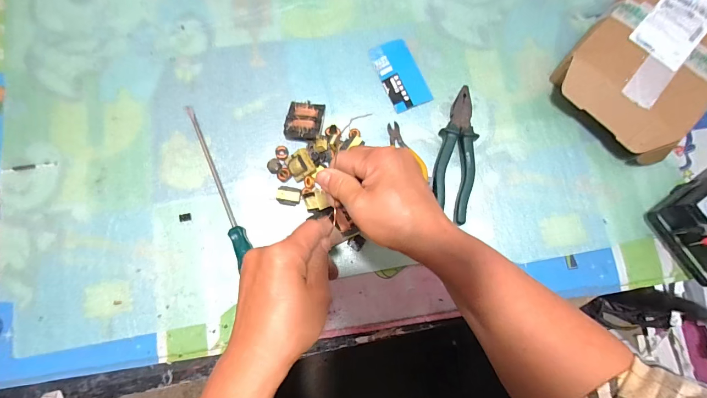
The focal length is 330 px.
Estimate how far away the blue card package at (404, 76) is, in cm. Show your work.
Edges: (384, 43), (415, 106)
Real size across the line of sight ≈ 10.5 cm
Size in the image = √((415 − 384)² + (106 − 43)²) = 70 px
Depth = focal length × real size / size in the image = 330 × 10.5 / 70 = 49.5 cm
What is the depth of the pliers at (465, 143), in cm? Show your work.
Edges: (461, 87), (443, 208)
Real size across the line of sight ≈ 17.3 cm
Size in the image = √((461 − 443)² + (208 − 87)²) = 122 px
Depth = focal length × real size / size in the image = 330 × 17.3 / 122 = 46.8 cm
